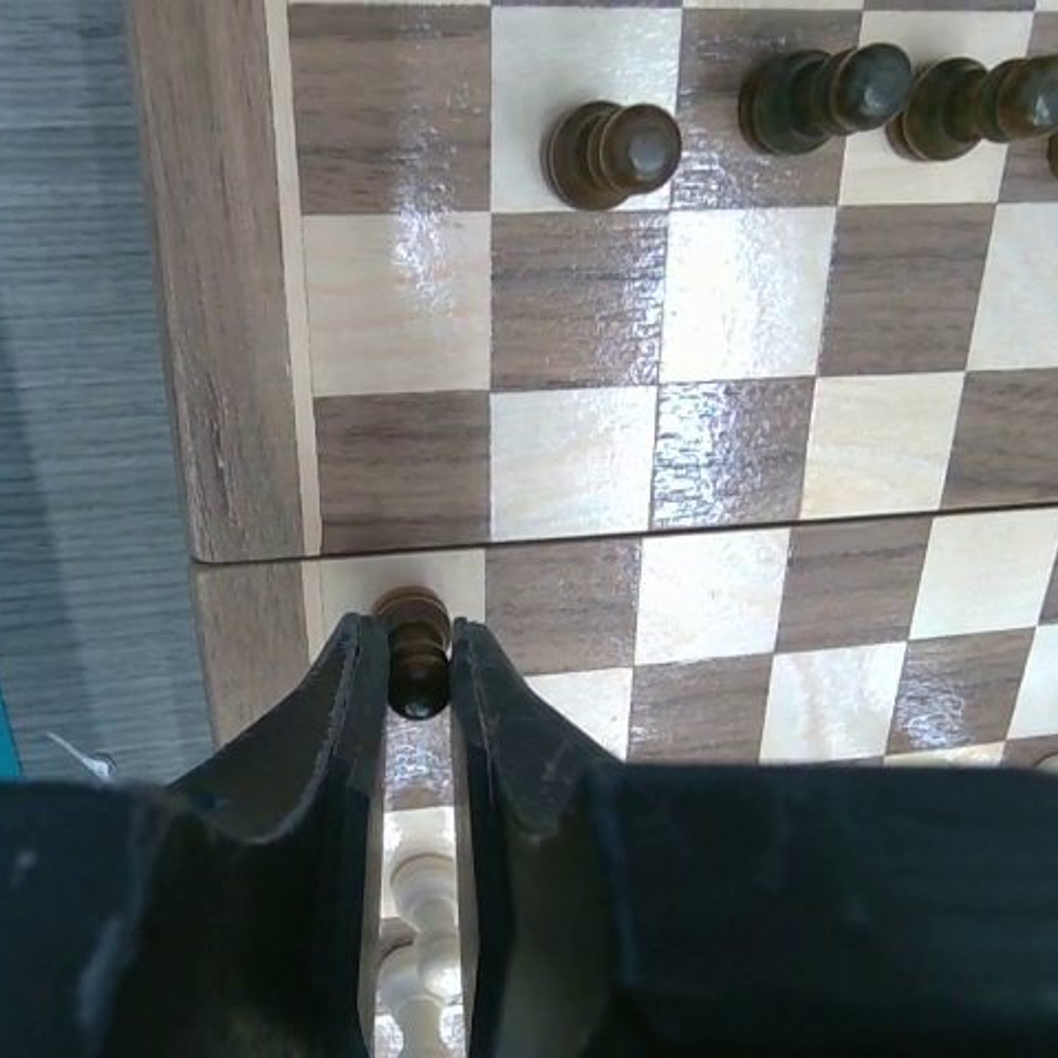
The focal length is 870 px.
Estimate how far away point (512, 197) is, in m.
0.140
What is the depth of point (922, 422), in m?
0.165
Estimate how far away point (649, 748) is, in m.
0.184
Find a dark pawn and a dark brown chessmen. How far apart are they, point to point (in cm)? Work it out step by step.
Dark pawn: pixel (810, 98), depth ≈ 12.6 cm
Dark brown chessmen: pixel (607, 153), depth ≈ 11.7 cm
Gap in the image plane ≈ 3.4 cm
Depth gap = 12.6 - 11.7 = 0.9 cm
Distance = √(gap in the image plane² + depth gap²) = √(3.4² + 0.9²) = 3.5 cm
